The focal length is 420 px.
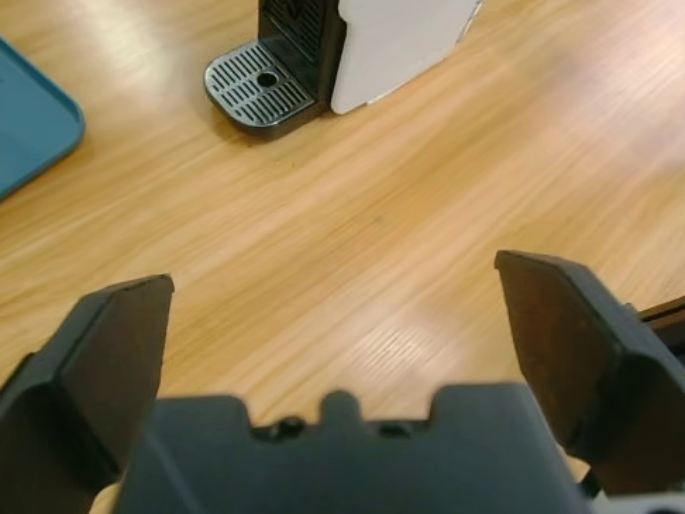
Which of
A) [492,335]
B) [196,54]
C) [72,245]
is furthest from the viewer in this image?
[196,54]

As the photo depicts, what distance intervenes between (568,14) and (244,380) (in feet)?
2.012

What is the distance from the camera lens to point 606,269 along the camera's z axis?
0.426 m

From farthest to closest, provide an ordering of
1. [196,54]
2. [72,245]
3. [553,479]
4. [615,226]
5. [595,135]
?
[595,135] → [615,226] → [196,54] → [72,245] → [553,479]

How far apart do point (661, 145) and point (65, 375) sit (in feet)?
2.099

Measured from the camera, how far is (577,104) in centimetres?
51.7

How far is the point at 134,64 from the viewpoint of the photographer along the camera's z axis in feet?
1.317

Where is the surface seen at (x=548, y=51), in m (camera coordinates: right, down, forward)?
(0.249, -0.246, 0.546)

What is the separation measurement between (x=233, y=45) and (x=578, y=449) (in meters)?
0.459

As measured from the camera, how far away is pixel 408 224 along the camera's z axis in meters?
0.397

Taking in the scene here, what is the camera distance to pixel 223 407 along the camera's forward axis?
55 millimetres

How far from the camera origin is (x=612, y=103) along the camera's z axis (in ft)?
1.748

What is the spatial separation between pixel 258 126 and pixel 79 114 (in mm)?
148

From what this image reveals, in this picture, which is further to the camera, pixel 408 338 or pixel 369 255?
pixel 369 255

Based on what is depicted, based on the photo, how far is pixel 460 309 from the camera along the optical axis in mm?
372

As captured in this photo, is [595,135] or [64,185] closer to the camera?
[64,185]

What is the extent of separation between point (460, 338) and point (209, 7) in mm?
409

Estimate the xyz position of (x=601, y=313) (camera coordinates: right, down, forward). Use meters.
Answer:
(0.049, 0.011, 0.080)

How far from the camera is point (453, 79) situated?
1.601 feet

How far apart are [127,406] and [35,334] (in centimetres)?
26.4

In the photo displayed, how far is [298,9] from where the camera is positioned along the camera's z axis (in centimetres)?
34.9

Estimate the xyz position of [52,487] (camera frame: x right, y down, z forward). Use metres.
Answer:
(-0.052, 0.041, 0.068)

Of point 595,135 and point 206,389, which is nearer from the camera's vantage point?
point 206,389
